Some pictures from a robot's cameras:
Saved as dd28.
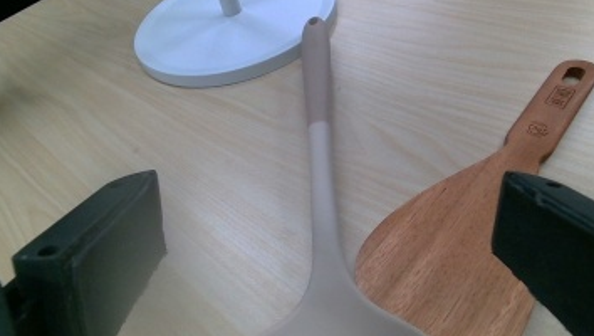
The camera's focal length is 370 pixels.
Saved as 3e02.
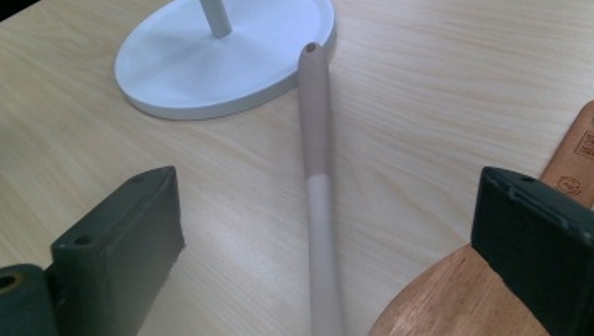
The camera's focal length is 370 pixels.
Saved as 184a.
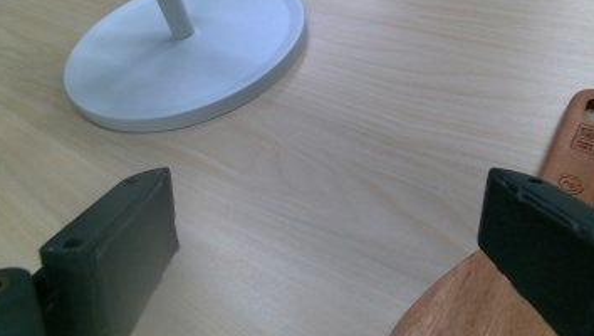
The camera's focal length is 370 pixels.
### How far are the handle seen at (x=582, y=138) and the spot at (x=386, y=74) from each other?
~119 millimeters

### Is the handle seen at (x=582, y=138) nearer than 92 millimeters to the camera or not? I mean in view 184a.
No

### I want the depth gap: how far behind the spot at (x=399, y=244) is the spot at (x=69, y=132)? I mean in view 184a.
~91 millimeters

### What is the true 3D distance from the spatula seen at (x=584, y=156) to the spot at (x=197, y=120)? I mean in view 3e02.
~248 millimeters

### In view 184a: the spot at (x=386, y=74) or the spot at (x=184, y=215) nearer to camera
The spot at (x=184, y=215)

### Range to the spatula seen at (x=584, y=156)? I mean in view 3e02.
~194 millimeters

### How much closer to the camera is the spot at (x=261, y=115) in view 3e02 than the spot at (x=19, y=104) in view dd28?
79 millimeters

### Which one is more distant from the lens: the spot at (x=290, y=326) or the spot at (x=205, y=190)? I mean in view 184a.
The spot at (x=205, y=190)

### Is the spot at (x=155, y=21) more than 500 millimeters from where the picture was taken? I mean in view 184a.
No

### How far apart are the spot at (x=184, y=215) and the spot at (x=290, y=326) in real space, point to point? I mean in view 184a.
~87 millimeters

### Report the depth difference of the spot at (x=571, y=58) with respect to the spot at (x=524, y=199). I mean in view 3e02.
~172 millimeters

